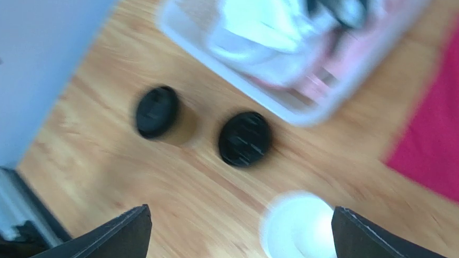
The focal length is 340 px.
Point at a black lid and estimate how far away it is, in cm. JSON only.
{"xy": [244, 140], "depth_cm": 53.0}
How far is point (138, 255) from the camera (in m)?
0.135
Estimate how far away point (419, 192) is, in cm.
42.6
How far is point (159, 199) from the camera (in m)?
0.599
